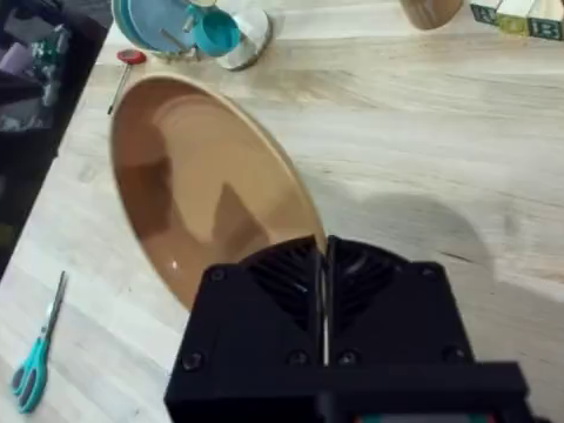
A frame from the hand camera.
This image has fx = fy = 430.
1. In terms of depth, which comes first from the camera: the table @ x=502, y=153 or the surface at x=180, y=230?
The surface at x=180, y=230
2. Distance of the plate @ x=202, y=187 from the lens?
Approx. 24.3 centimetres
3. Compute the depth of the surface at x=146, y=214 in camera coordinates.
Approx. 26.7 centimetres
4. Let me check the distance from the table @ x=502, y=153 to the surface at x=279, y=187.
Approx. 26.6 centimetres
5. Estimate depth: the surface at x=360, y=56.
Approx. 51.0 centimetres
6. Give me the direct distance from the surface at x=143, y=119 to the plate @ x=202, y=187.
Approx. 4.7 centimetres
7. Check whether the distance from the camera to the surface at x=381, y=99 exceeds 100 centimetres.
No
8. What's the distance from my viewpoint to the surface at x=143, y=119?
Approx. 23.7 centimetres
